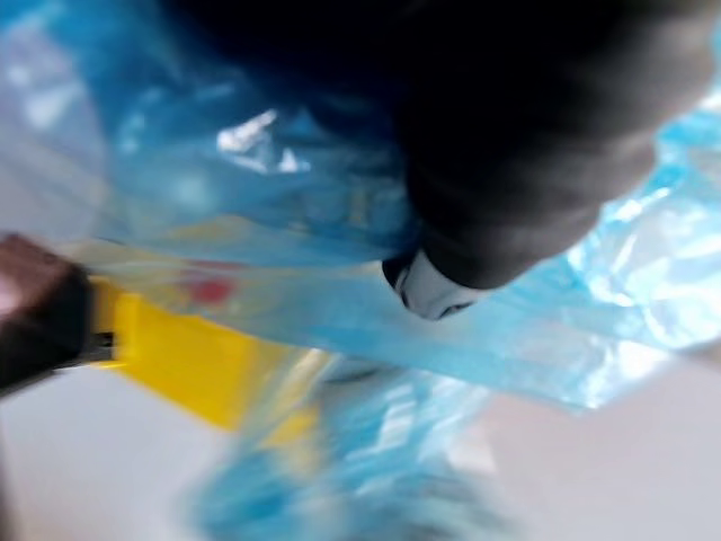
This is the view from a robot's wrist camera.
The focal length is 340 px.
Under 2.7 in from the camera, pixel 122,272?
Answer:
No
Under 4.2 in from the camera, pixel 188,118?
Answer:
Yes
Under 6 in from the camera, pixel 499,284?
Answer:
Yes
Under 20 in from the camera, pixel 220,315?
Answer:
Yes
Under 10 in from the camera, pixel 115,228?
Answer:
Yes
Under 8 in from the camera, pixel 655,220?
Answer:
Yes
